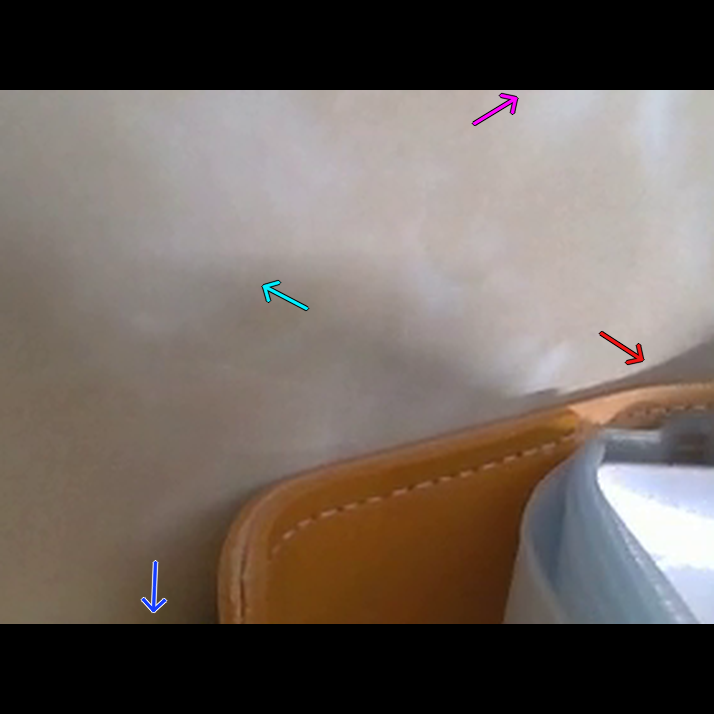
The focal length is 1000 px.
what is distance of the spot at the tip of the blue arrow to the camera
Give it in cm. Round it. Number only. 9
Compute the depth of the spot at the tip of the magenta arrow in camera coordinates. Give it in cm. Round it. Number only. 9
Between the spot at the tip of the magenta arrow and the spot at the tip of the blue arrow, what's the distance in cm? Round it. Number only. 6
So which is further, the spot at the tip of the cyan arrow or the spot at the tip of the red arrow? spot at the tip of the red arrow
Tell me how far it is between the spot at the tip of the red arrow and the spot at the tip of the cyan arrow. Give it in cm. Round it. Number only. 6
